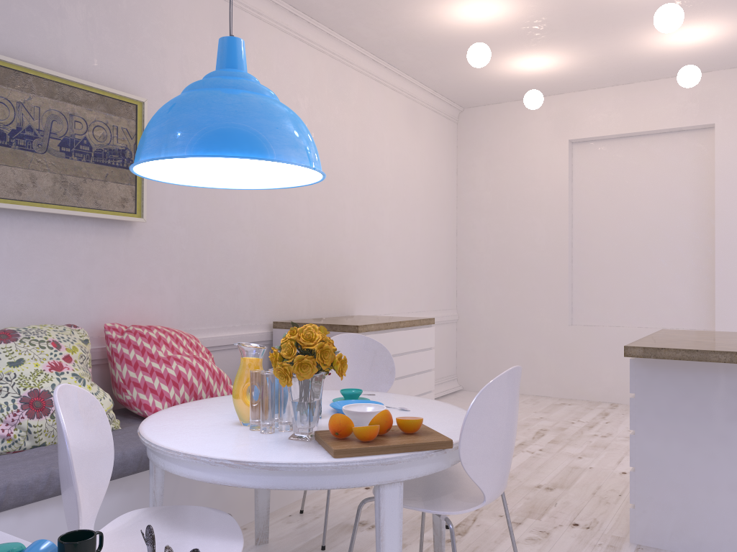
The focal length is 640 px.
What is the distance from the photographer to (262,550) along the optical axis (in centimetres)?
260

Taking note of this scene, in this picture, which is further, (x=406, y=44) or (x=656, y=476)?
(x=406, y=44)

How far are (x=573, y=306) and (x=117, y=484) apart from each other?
192 inches

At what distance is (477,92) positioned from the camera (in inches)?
241

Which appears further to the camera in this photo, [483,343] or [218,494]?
[483,343]

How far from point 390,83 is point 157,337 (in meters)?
3.35

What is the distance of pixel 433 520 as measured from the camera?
97.0 inches

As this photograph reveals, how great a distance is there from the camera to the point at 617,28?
4.57m

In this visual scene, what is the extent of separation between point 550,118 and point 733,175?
168 cm

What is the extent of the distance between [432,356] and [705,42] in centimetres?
315

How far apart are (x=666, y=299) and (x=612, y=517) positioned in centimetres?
332

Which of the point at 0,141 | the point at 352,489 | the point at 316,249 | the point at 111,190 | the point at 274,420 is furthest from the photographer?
the point at 316,249

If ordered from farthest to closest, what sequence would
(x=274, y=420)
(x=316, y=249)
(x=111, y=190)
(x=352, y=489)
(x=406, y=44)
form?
(x=406, y=44) → (x=316, y=249) → (x=352, y=489) → (x=111, y=190) → (x=274, y=420)

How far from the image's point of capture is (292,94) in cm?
436

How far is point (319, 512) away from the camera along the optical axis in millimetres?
3040

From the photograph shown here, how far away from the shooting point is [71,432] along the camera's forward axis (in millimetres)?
1583

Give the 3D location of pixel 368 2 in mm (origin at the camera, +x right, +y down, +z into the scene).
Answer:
(2, -1791, 4175)

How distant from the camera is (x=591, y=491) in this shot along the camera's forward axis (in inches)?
132

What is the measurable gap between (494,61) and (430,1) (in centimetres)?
128

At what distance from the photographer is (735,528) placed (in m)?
2.49

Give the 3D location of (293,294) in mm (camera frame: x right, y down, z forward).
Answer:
(-514, 125, 4363)

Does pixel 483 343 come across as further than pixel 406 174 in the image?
Yes

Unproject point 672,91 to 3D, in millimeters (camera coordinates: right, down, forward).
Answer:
(2685, -1630, 5637)
